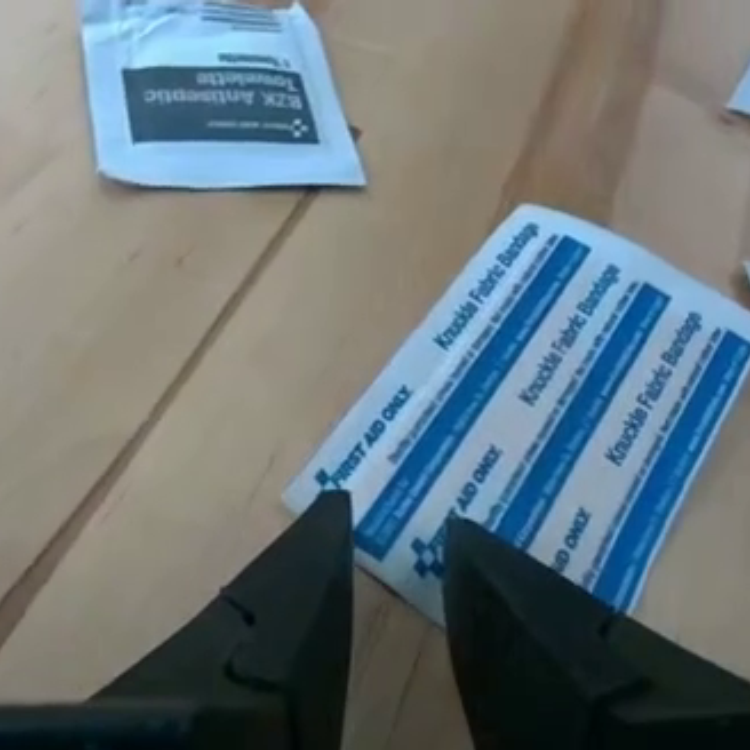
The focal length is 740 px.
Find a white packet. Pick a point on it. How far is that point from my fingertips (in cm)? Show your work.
Where the fingertips would meet: pixel (393, 547), depth ~ 11.0 cm
White packet: pixel (213, 94), depth ~ 13.1 cm
Ahead = object depth - fingertip depth = 13.1 - 11.0 = 2.1 cm
Right of the fingertips ~ -3.0 cm
Down from the fingertips ~ -7.6 cm
Distance = sqrt(ahead**2 + right**2 + down**2) = sqrt(2.1**2 + (-3.0)**2 + (-7.6)**2) = 8.4 cm
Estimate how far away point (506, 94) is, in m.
0.15
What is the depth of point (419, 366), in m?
0.12
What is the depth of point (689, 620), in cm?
10.5
